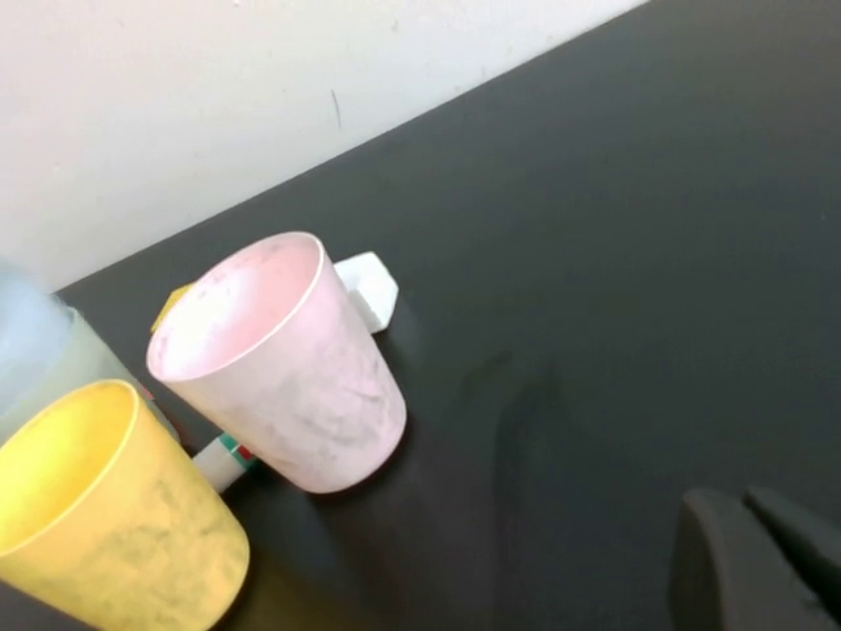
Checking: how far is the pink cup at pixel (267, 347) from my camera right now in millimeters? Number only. 225
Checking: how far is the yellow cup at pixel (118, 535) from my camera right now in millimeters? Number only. 219
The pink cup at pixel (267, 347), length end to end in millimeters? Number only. 88
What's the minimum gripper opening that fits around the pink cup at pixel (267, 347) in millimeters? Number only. 57
